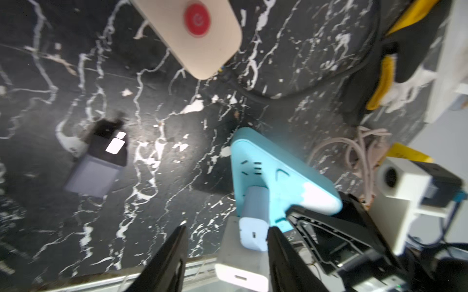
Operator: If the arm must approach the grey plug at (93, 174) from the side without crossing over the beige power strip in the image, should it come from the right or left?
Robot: Left
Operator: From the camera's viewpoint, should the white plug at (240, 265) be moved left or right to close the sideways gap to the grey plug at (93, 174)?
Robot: Left
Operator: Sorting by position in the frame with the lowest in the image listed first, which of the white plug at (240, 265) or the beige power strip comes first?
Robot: The white plug
